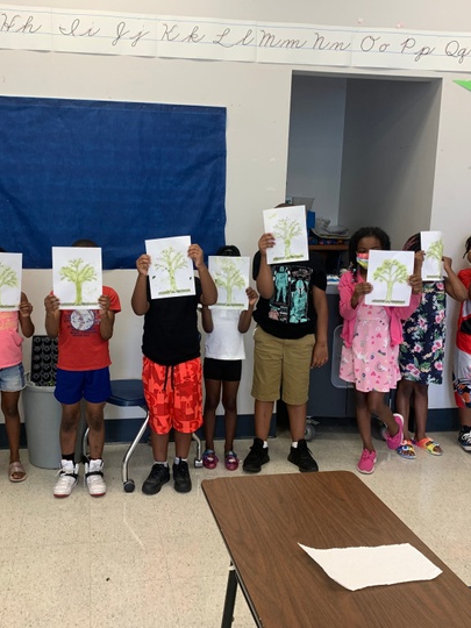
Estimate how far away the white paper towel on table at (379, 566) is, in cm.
123.0
